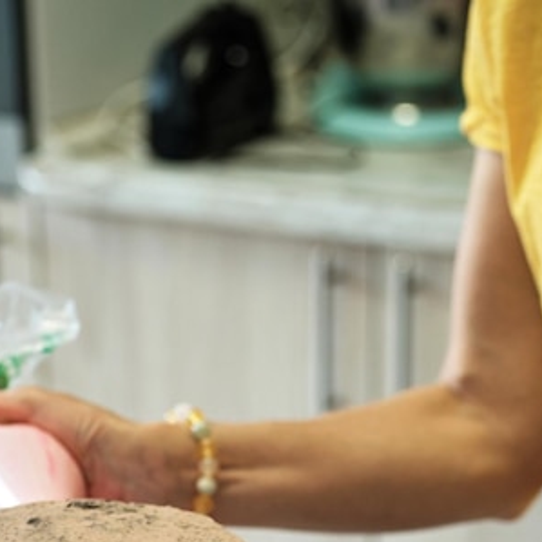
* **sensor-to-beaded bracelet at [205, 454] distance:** 1.62 metres
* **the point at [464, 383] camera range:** 1.69 metres
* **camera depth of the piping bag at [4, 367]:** 1.56 metres
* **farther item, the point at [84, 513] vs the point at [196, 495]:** The point at [196, 495]
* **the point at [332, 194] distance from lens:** 2.32 metres
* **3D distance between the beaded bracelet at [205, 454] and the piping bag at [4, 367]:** 0.14 metres
